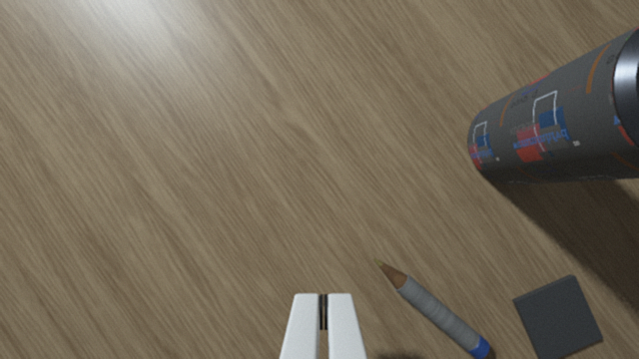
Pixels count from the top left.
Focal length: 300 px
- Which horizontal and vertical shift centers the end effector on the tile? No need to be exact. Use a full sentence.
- To center the tile on the tool axis, the gripper moves 174 mm to the right and 35 mm down.
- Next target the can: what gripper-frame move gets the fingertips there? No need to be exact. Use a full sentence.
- I can touch the can with my fingertips by moving 113 mm to the right, 95 mm up and 24 mm back.
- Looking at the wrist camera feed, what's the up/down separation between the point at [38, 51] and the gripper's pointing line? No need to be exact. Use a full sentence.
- In the gripper frame, the vertical correction needed to align with the point at [38, 51] is 170 mm up.
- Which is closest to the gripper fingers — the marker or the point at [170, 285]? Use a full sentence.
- Given the marker and the point at [170, 285], the closer one to the gripper is the marker.
